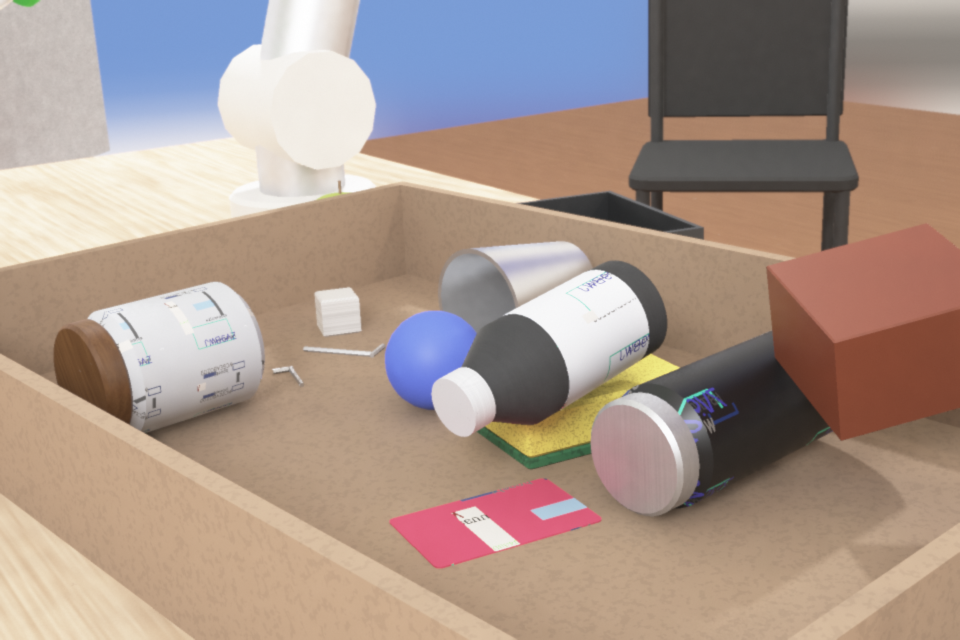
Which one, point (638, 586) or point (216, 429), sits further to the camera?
point (216, 429)

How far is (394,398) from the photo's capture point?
73.8cm

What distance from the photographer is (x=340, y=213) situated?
939mm

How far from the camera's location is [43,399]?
56.5 centimetres

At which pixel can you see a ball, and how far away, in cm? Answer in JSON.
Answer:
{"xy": [426, 354], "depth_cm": 68.7}

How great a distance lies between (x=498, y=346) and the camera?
1.940 ft

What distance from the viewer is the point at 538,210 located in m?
0.870

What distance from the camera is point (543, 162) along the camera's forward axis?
5041 mm

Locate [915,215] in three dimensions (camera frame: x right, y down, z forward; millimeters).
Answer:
(1374, -330, 3952)

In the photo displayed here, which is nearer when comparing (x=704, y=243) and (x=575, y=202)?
(x=704, y=243)

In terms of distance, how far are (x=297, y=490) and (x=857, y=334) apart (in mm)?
280

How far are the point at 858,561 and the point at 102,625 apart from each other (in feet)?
1.045

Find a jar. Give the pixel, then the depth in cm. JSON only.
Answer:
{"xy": [164, 356], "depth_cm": 67.3}

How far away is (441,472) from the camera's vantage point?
0.638 m

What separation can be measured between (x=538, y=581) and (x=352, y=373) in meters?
0.284

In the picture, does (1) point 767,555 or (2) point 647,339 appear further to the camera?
(2) point 647,339

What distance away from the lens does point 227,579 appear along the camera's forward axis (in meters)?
0.468

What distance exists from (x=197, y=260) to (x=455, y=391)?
347mm

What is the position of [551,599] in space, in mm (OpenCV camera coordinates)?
(29, 115, 516)
